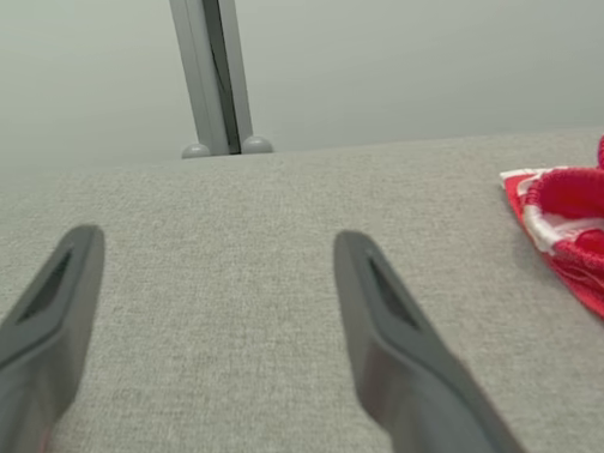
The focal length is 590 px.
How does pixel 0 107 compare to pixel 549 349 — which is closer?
pixel 549 349

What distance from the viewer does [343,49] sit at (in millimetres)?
666

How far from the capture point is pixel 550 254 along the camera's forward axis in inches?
10.50

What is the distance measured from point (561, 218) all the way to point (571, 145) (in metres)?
0.14

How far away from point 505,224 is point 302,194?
0.11 metres

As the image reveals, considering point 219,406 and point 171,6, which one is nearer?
point 219,406

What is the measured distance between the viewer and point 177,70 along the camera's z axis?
26.62 inches

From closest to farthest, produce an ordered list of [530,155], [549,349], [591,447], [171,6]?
[591,447] < [549,349] < [530,155] < [171,6]

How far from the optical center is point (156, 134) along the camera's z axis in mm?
720

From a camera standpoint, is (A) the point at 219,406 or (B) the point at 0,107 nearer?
(A) the point at 219,406

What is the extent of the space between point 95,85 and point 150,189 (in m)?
0.36

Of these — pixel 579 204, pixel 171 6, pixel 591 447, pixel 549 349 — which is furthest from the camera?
pixel 171 6

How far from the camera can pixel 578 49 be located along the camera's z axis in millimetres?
657

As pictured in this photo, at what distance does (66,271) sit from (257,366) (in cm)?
15.2

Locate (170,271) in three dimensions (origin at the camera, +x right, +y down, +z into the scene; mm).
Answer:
(-66, 22, 292)

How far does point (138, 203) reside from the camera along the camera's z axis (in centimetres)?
36.7

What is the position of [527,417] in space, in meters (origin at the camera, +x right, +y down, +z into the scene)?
(0.074, 0.063, 0.205)

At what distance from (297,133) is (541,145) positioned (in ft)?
1.22

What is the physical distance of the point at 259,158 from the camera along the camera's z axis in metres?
0.42

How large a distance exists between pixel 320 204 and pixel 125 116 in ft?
1.47

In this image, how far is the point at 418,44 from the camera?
2.167ft

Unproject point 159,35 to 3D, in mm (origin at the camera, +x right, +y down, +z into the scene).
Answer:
(-162, -221, 654)

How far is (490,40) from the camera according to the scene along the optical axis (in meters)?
0.65
